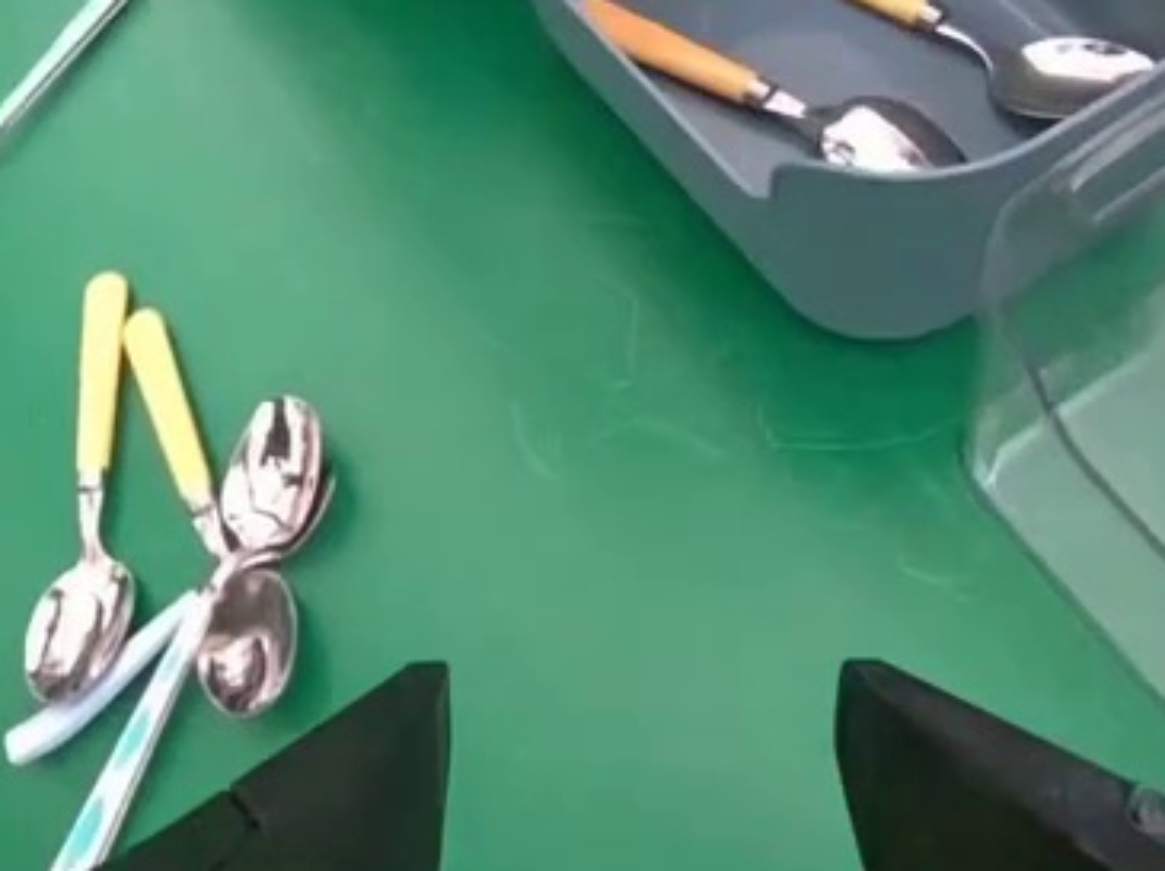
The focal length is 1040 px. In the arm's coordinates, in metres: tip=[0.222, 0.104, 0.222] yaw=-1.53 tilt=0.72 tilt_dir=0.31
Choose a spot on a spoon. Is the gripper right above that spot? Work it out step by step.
Spoon: pixel (1058, 71)
Going straight down, the gripper lands at: (741, 814)
Gap right in the image ≈ 0.127 m
Gap up in the image ≈ 0.252 m
Image right, in the arm's axes = (cos(yaw), sin(yaw)) = (cos(-1.53), sin(-1.53)) = (0.041, -0.999)
Image up, in the arm's axes = (-sin(yaw), cos(yaw)) = (0.999, 0.041)
Move = gap right × image right + gap up × image up = 0.127 × (0.041, -0.999) + 0.252 × (0.999, 0.041) = (0.257, -0.117) m
Goal = tip + move = (0.222, 0.104) + (0.257, -0.117) = (0.479, -0.013) m
Length of the move = √(0.257² + (-0.117)²) = 0.282 m
Lined up (within 0.02 m)? 0.282 ≥ 0.02, so no
